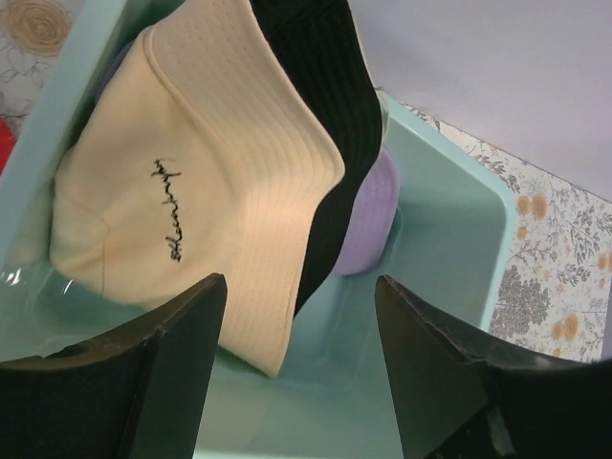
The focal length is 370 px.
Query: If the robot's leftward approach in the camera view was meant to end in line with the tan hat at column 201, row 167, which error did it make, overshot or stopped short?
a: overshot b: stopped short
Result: b
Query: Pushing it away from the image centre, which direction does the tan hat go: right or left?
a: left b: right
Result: a
